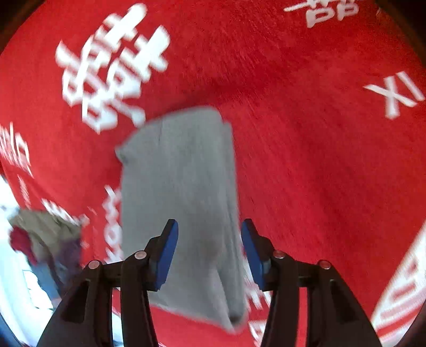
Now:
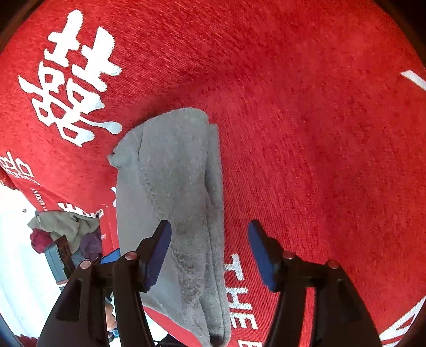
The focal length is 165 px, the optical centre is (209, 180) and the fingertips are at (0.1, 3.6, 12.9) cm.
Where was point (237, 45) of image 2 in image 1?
[253, 67]
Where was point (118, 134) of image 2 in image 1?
[139, 124]
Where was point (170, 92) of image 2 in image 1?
[197, 95]
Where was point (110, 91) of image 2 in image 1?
[150, 82]
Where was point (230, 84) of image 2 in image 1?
[242, 97]
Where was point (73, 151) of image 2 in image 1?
[87, 136]
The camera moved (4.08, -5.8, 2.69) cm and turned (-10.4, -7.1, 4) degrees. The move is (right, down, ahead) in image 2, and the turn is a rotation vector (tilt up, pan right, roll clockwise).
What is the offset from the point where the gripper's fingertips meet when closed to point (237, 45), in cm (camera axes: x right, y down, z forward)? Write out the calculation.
Match in image 1: (253, 67)
Lens distortion: too large to triangulate
Estimated depth ≈ 11.3 cm
Right of the camera ≈ 2.5 cm
Down from the camera ≈ -12.5 cm
From the fingertips = (right, down, depth) − fingertips = (2.5, -12.5, 11.3) − (0.1, 3.6, 12.9) = (2.4, -16.1, -1.6) cm
If I closed now, would that point be between the fingertips? no
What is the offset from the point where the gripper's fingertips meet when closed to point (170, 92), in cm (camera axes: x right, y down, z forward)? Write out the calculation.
Match in image 1: (197, 95)
Lens distortion: large, but it mostly cancels out here
With the camera's turn undone = (197, 95) rotated by (10.4, 7.1, -4) degrees = (210, 54)
Disparity in x = 210 − 170 = 40 px
Pixels from centre = 210 − 209 = 1 px
Depth = (focal length × move right − pixels from centre × move ahead) / disparity = (165 × 4.08 − 1 × 2.69) / 40 = (673.2 − 2.69) / 40 = 670.51 / 40 = 16.8 cm
Right of the camera ≈ -4.6 cm
Down from the camera ≈ -10.2 cm
From the fingertips = (right, down, depth) − fingertips = (-4.6, -10.2, 16.8) − (0.1, 3.6, 12.9) = (-4.7, -13.8, 3.9) cm
If I closed now, would that point be between the fingertips? no
